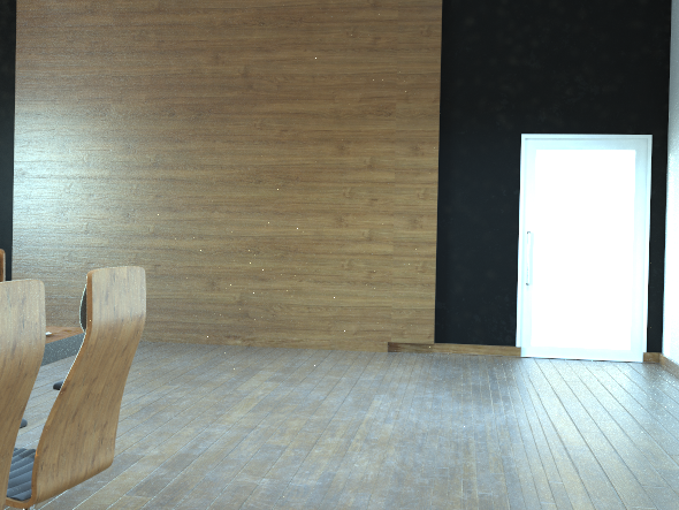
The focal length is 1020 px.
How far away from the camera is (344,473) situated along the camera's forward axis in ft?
17.2

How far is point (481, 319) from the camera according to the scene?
10.1 meters

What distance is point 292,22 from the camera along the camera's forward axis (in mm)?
10148

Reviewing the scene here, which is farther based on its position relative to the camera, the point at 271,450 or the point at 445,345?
the point at 445,345

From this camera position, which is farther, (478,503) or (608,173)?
(608,173)

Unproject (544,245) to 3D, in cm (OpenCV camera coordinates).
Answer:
(198, -9, 1006)

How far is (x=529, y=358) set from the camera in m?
10.00

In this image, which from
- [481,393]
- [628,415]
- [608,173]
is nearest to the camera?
[628,415]

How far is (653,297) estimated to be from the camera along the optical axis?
391 inches

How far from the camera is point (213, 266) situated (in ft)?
33.9

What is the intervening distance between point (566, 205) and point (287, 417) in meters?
4.48

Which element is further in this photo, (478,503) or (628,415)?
(628,415)

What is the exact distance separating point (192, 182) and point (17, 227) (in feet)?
6.45

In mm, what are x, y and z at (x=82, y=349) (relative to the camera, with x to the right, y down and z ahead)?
(-794, 292, 3106)

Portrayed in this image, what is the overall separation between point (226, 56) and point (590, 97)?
3594mm

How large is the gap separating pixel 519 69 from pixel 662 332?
9.34ft

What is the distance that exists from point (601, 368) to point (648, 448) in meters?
3.35

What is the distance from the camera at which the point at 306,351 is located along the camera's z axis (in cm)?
1000

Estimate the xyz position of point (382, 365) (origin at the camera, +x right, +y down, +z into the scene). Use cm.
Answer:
(38, 99, 921)

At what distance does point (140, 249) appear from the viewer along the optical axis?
10409 mm

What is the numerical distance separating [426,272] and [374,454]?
4.52m

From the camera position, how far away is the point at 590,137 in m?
9.94

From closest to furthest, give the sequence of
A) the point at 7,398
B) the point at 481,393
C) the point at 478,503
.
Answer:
the point at 7,398 → the point at 478,503 → the point at 481,393
